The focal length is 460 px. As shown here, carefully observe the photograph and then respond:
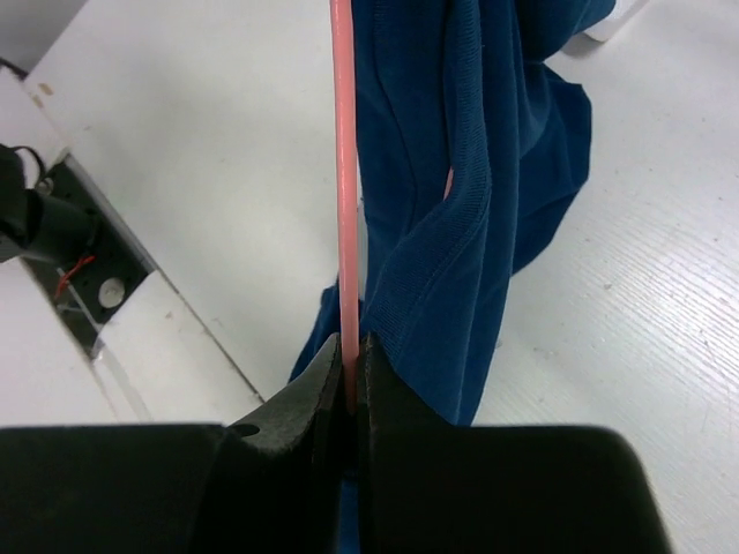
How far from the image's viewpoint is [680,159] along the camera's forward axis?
306mm

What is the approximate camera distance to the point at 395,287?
143 mm

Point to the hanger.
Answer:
(342, 172)

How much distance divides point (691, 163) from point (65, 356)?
0.569 m

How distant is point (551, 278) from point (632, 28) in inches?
7.74

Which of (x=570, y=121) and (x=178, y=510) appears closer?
(x=178, y=510)

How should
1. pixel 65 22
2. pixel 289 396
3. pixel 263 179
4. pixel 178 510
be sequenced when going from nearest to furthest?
1. pixel 178 510
2. pixel 289 396
3. pixel 263 179
4. pixel 65 22

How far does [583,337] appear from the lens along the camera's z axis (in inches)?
12.04

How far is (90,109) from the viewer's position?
1.693 ft

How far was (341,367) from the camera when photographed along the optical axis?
10.9cm

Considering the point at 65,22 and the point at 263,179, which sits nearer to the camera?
the point at 263,179

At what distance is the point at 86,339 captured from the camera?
1.487 feet

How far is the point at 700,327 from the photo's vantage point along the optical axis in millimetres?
285

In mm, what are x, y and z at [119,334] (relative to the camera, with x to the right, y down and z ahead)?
(-244, 52, 437)

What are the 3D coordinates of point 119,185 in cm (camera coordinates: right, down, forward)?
(-26.6, -10.0, 47.7)

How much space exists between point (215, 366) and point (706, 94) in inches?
16.74

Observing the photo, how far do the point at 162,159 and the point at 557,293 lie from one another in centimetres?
39.6

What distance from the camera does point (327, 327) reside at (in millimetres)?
361
